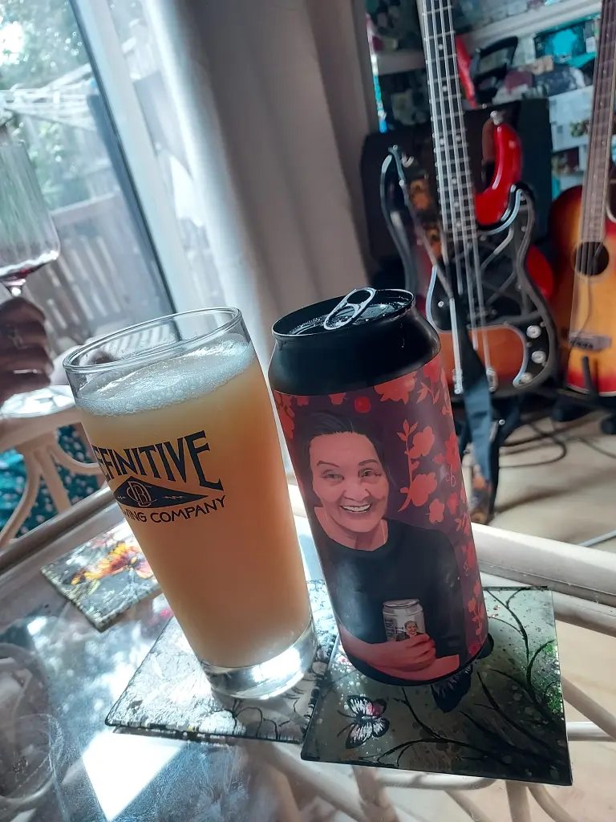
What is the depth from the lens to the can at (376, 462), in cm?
23.7
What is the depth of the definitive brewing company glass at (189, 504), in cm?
25.1
